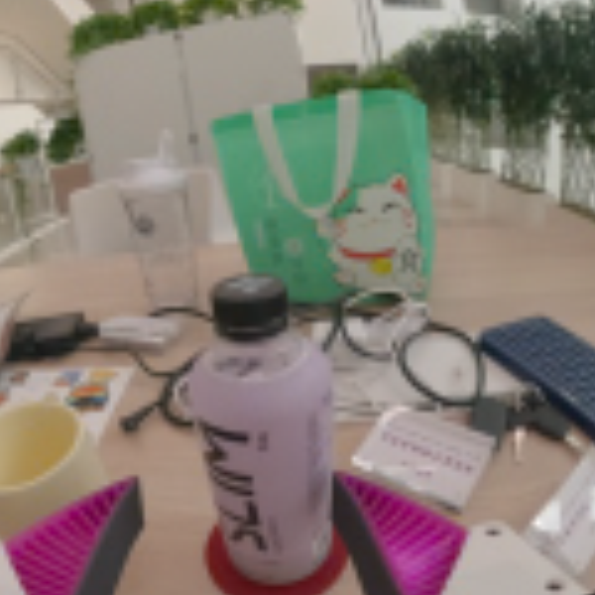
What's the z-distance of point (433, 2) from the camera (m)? Approximately 4.562 metres.
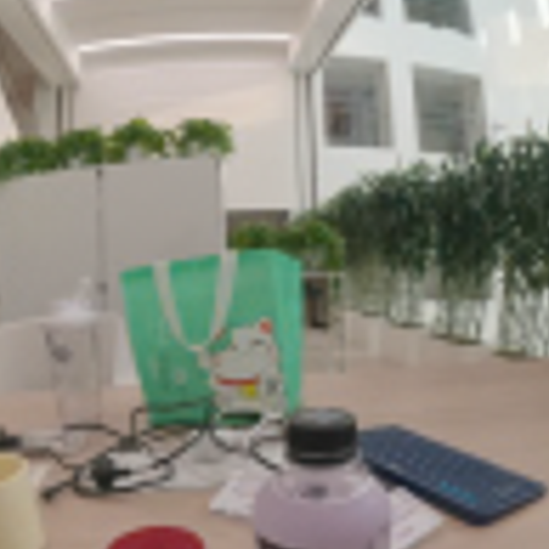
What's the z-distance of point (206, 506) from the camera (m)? Approximately 0.463 metres.
